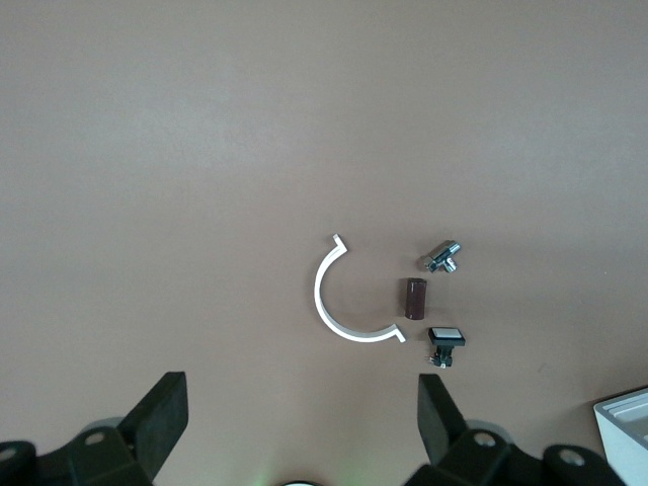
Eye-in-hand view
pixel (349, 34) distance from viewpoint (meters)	0.560
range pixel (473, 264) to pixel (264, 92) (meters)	0.413
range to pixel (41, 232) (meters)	0.606
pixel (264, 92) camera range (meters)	0.573
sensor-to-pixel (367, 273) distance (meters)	0.621
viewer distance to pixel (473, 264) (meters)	0.620
